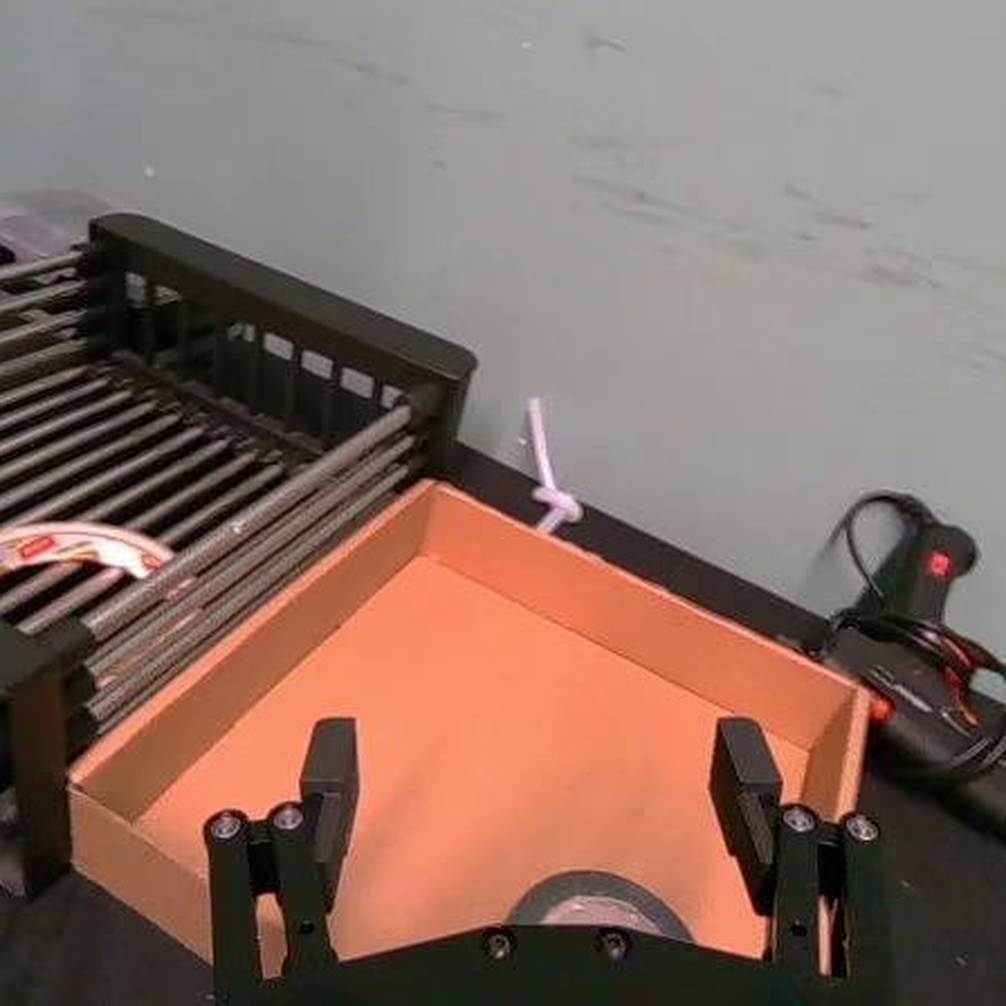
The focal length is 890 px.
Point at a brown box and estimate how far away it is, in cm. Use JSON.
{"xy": [533, 692], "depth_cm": 35.9}
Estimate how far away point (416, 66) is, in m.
0.443
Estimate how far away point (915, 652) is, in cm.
37.4
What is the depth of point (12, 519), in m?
0.373
